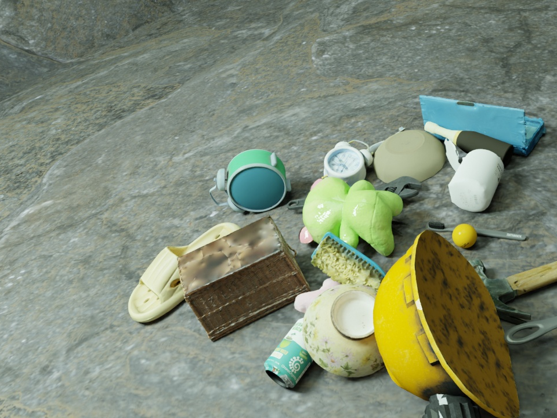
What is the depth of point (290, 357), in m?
0.763
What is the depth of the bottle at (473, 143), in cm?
104.5
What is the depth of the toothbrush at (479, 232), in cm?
90.2
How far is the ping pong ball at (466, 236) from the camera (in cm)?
88.0
